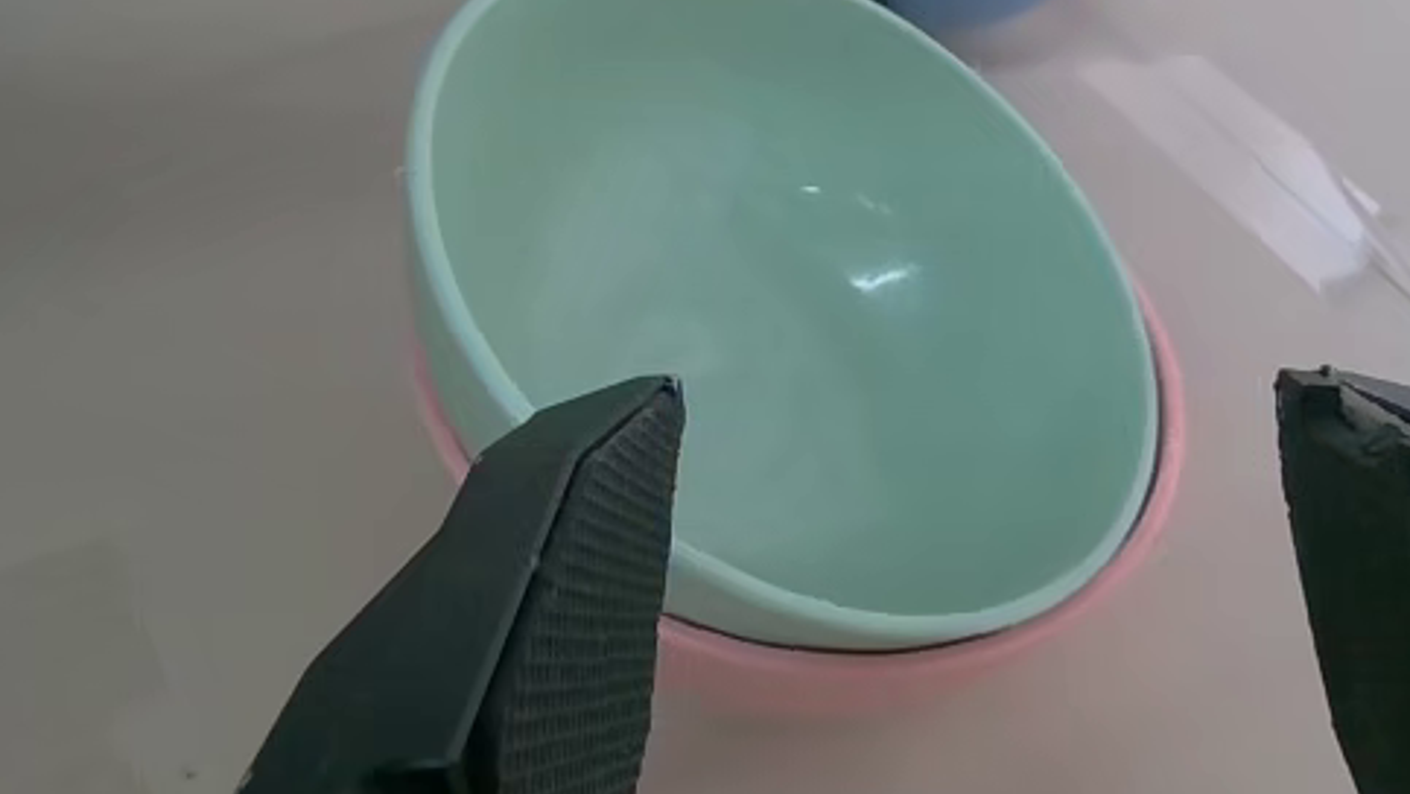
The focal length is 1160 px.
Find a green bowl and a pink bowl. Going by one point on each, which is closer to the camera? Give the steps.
Green bowl: at (696, 167), depth ≈ 24.1 cm
Pink bowl: at (748, 678), depth ≈ 15.9 cm
Compare the depths: 15.9 < 24.1
Closer: pink bowl
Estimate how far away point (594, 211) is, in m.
0.23
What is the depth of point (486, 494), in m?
0.08
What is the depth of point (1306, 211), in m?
0.37
